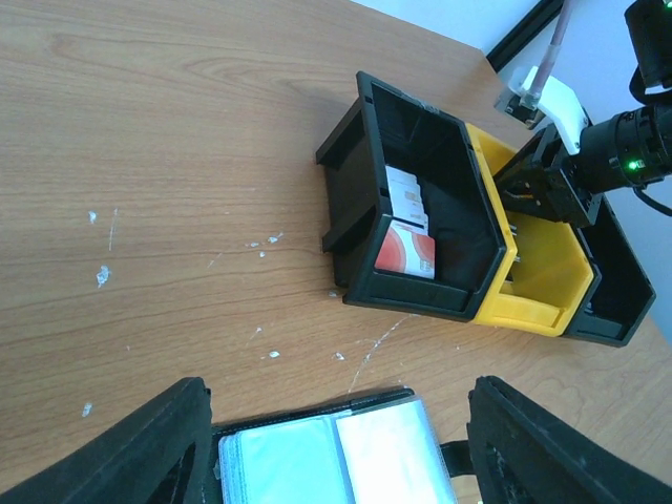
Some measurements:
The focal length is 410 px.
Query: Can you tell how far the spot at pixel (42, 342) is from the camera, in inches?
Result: About 7.8 inches from the camera.
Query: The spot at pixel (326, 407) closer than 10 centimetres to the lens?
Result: No
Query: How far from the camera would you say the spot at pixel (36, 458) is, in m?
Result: Approximately 0.177 metres.
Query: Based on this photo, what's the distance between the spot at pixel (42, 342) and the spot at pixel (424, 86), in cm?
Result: About 52.4 centimetres apart.
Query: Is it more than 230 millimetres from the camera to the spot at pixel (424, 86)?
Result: Yes
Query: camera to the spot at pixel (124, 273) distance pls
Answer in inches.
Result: Looks like 9.2 inches.
